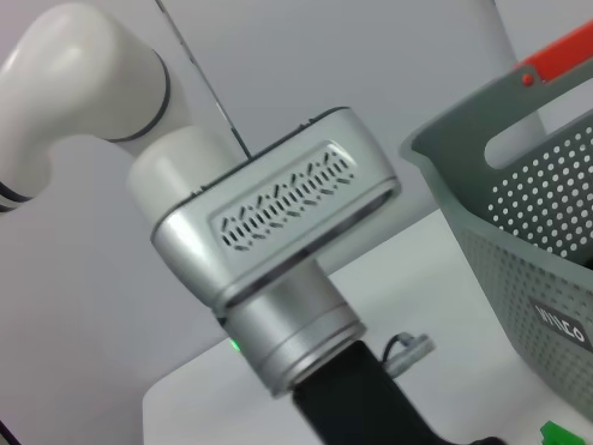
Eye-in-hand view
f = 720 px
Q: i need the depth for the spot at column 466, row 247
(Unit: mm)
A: 491 mm
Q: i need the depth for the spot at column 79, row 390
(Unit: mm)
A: 833 mm
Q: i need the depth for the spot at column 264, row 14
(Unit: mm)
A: 783 mm
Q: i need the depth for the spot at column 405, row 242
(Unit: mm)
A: 836 mm
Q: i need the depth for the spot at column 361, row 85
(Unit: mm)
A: 829 mm
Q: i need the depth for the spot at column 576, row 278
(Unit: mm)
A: 344 mm
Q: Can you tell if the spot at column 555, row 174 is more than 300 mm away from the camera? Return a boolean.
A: True
